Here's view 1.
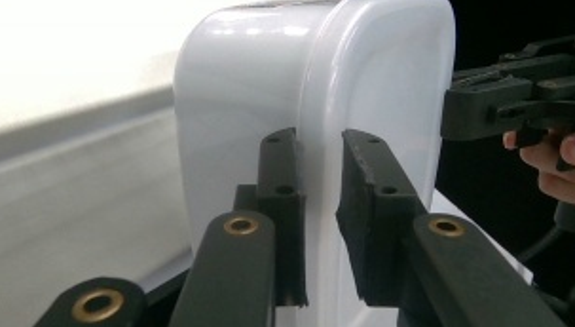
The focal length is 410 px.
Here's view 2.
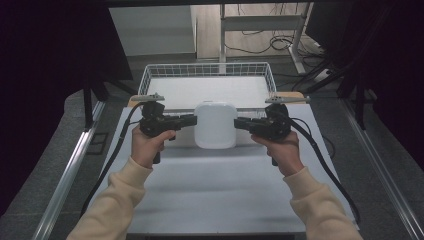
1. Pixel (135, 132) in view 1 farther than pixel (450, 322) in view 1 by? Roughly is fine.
14 inches.
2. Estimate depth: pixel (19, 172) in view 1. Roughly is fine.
13 inches.
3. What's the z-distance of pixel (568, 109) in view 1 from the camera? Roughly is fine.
8 inches.
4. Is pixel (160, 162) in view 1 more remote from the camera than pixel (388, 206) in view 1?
Yes.
